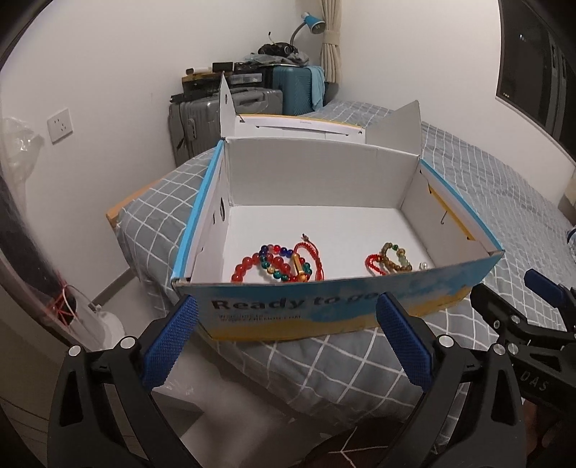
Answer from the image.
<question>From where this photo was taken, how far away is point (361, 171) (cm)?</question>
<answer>34.1</answer>
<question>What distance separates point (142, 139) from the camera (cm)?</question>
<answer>65.2</answer>
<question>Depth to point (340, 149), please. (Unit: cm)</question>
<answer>31.0</answer>
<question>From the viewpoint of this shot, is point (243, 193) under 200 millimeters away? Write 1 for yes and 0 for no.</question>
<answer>0</answer>
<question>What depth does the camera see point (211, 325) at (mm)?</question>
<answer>172</answer>
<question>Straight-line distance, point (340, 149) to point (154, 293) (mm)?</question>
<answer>425</answer>
